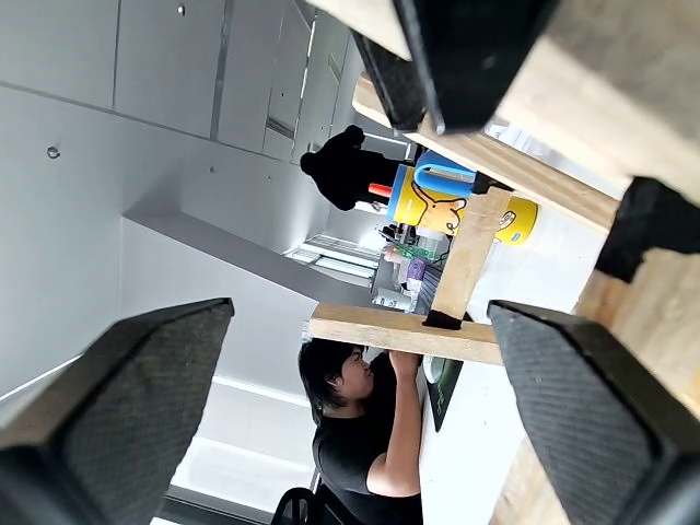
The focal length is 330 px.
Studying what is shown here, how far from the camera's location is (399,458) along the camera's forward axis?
2.362ft

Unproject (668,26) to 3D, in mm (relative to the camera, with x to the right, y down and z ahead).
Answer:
(63, -52, 64)

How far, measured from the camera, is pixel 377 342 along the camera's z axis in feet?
0.830

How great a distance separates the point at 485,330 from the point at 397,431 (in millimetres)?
576

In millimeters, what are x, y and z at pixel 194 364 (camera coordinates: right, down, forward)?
(-37, 18, 76)

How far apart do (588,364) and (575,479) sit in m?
0.024

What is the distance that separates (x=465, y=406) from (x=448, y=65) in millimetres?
507

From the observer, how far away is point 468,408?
47.8 cm

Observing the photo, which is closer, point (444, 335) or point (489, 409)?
point (444, 335)

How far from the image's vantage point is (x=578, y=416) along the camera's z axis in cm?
6.4

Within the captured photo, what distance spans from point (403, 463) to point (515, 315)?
73.6cm

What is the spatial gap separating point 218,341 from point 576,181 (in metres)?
0.208

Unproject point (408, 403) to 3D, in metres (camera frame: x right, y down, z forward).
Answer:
(0.121, 0.276, 0.776)

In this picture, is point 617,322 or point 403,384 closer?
point 617,322

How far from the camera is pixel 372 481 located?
0.775 metres

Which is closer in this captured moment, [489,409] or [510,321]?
[510,321]

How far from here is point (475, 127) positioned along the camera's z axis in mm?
66

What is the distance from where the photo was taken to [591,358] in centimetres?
6.1

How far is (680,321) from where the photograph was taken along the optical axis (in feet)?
0.301

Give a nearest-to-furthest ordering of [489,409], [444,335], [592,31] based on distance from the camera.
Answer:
[592,31], [444,335], [489,409]

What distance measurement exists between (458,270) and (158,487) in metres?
0.216

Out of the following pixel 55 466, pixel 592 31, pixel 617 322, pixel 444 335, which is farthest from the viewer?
pixel 444 335

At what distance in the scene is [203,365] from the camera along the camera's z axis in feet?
0.264
